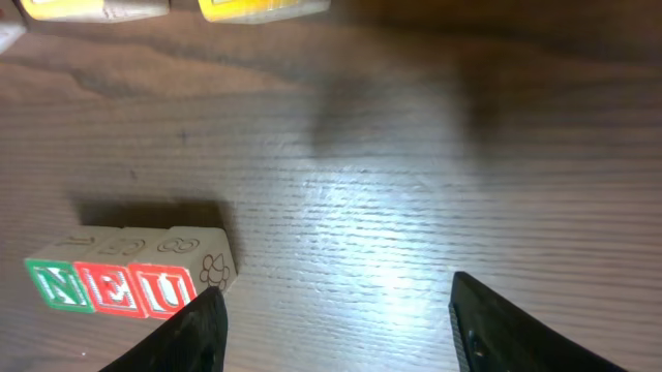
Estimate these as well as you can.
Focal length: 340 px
1. Would a gripper starting at the left edge of the image have more or less risk of hitting the wooden block @ column 49, row 264 than one at the right edge?
A) more
B) less
A
2. With a left-right mirroring error, which side of the gripper would the cube @ column 101, row 269 show up on in the camera image, left or right?
A) left
B) right
B
3. Which direction, right or left, would the cube @ column 101, row 269 travel in this view if relocated to the gripper's other side?
A) right
B) left
A
4. As the camera sees it, are both 'the gripper isn't right of the wooden block @ column 49, row 264' and 'the wooden block @ column 49, row 264 isn't left of the gripper' true?
A) no
B) yes
A
